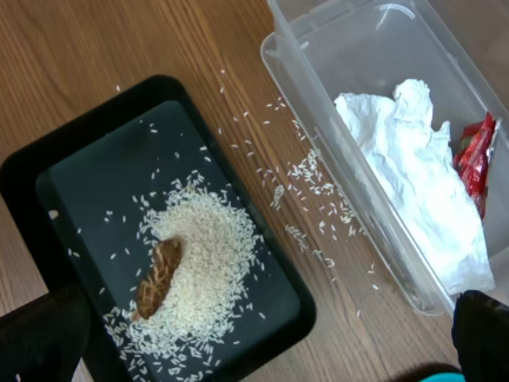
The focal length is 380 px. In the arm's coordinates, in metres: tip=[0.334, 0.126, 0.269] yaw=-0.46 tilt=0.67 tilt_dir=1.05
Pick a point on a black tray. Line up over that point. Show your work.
Black tray: at (77, 173)
Spot straight below the gripper: (257, 267)
Offset right in the picture ≈ -0.180 m
Offset up in the picture ≈ 0.088 m
Picture right, in the arm's axes = (cos(yaw), sin(yaw)) = (cos(-0.46), sin(-0.46)) = (0.896, -0.444)
Picture up, in the arm's axes = (-sin(yaw), cos(yaw)) = (0.444, 0.896)
Move = offset right · picture right + offset up · picture up = -0.180 · (0.896, -0.444) + 0.088 · (0.444, 0.896) = (-0.122, 0.159) m
Goal = tip + move = (0.334, 0.126) + (-0.122, 0.159) = (0.212, 0.285) m
Distance to move = √((-0.122)² + 0.159²) = 0.200 m
Lined up before the move (within 0.02 m)? 0.200 ≥ 0.02, so no
